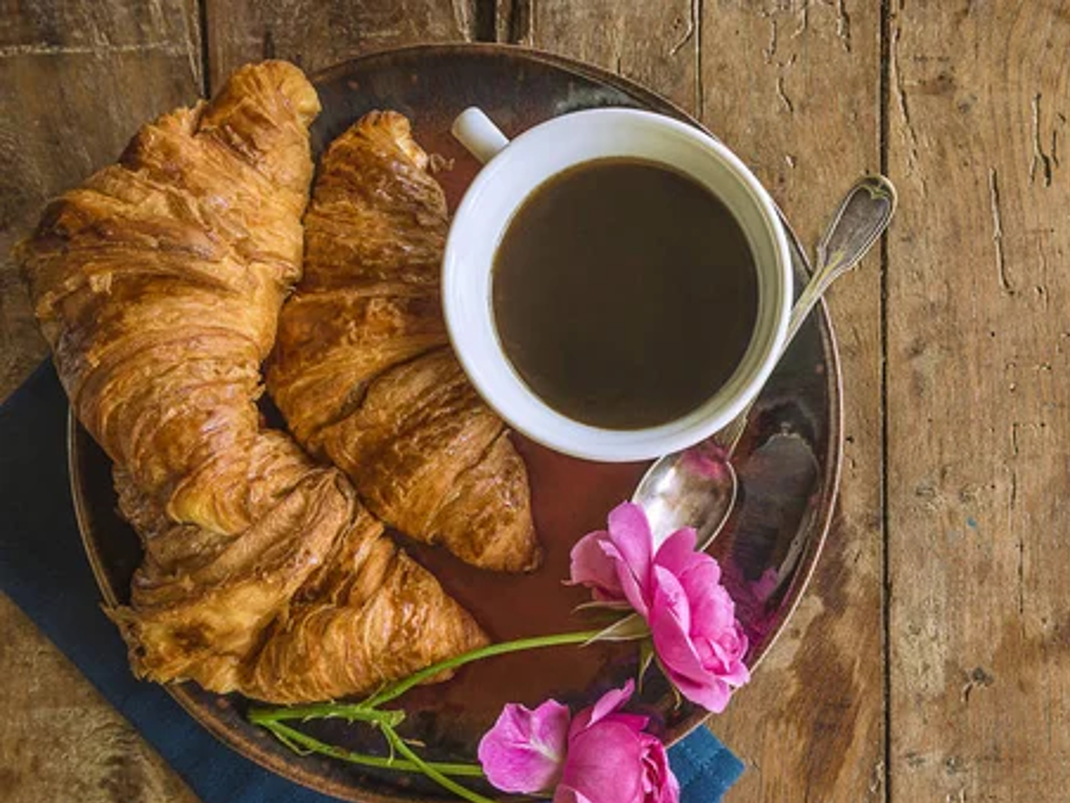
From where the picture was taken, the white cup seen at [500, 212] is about fifty-two centimetres away.
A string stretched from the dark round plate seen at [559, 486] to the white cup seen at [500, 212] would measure eight centimetres.
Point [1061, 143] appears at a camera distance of sixty centimetres.
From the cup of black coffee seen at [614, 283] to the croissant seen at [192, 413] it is twelve centimetres.
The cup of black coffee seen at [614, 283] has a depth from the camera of fifty-three centimetres.
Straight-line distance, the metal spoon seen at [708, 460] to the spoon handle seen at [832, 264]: seven centimetres.
